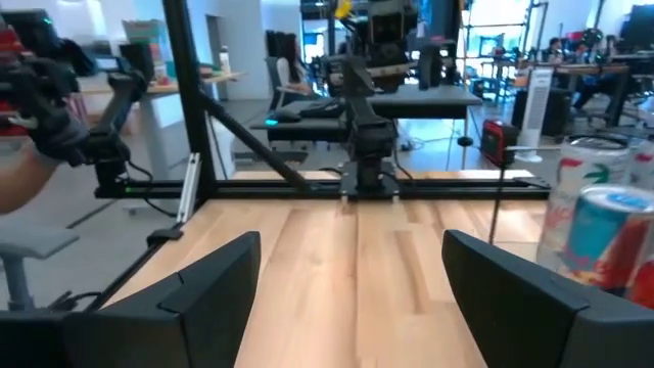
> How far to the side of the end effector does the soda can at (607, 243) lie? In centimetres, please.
Right: 21.7 centimetres
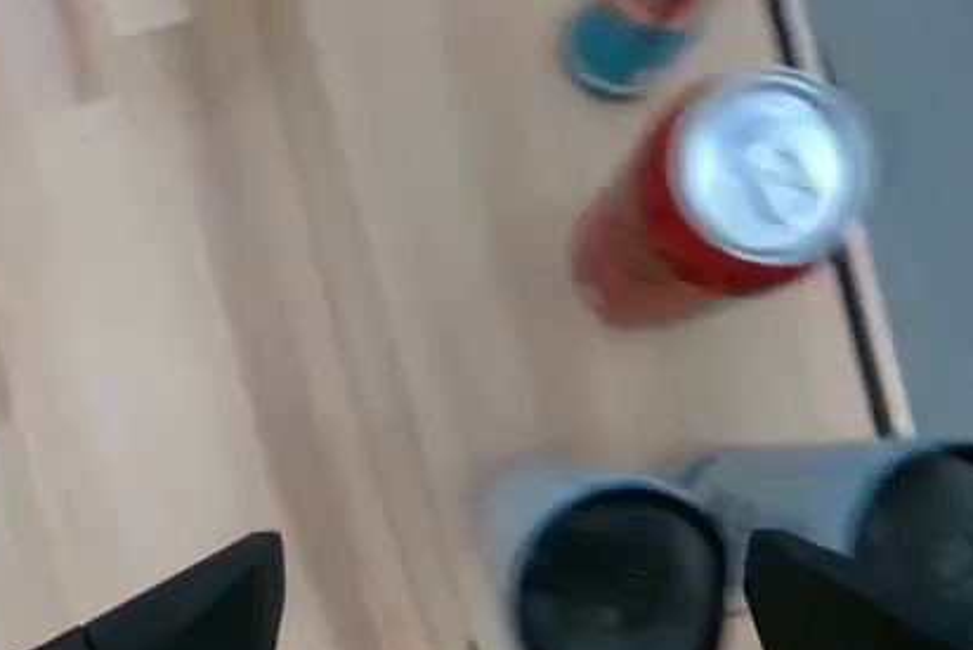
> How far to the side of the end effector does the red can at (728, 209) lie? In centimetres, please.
Right: 6.5 centimetres
